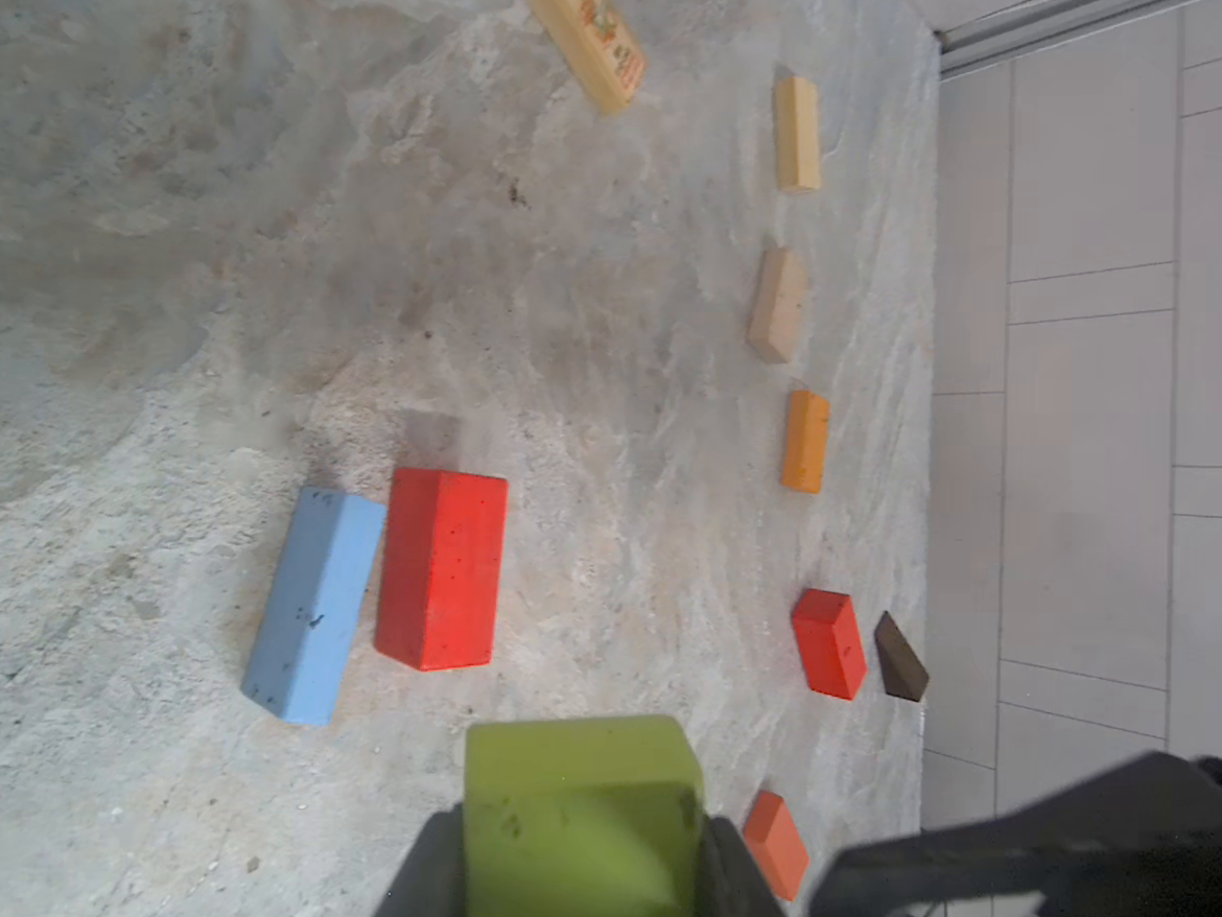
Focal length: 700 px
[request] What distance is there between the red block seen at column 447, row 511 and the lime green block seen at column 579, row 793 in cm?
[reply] Approximately 15.0 cm
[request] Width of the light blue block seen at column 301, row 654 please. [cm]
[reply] Approximately 2.8 cm
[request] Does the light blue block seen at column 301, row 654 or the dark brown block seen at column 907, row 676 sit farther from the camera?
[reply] The dark brown block
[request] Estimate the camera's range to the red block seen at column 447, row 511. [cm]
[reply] Approximately 22.7 cm
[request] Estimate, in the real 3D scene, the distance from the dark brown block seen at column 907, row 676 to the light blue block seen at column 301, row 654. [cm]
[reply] Approximately 51.9 cm
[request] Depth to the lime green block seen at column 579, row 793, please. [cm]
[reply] Approximately 8.4 cm
